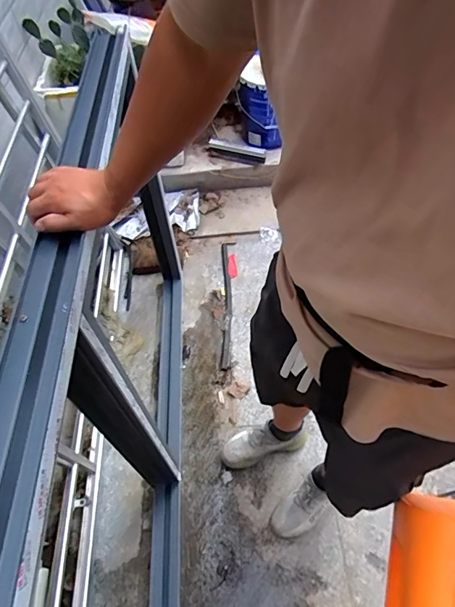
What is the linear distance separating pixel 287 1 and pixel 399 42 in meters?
0.093

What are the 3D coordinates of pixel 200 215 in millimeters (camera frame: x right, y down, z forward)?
(-133, -430, 2017)

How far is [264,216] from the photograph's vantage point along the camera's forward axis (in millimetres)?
1998

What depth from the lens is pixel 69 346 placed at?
1.687 feet

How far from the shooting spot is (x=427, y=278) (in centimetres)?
27.4

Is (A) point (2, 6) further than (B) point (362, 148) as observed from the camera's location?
Yes

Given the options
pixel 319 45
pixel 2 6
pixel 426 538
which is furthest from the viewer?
pixel 2 6

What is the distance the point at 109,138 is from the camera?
0.779 metres

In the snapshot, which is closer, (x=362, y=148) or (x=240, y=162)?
(x=362, y=148)

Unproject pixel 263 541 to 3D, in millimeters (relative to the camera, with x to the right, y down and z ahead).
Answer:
(107, 711, 1233)

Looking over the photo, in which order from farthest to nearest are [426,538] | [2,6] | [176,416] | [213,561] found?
[2,6] → [176,416] → [213,561] → [426,538]

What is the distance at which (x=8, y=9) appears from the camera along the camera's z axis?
1685mm

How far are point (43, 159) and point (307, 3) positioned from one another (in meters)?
1.351

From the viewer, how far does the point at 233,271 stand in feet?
6.034

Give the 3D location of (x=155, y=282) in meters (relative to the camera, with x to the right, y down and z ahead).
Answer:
(-0.316, -0.091, 1.810)

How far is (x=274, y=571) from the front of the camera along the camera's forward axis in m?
1.189

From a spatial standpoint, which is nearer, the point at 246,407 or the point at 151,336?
the point at 246,407

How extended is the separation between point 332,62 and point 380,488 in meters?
0.655

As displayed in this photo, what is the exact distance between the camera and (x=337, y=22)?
23.7 centimetres

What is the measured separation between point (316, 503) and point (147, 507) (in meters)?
0.530

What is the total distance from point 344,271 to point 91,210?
1.290 ft

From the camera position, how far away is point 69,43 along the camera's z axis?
79.64 inches

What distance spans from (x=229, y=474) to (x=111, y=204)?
103.5 cm
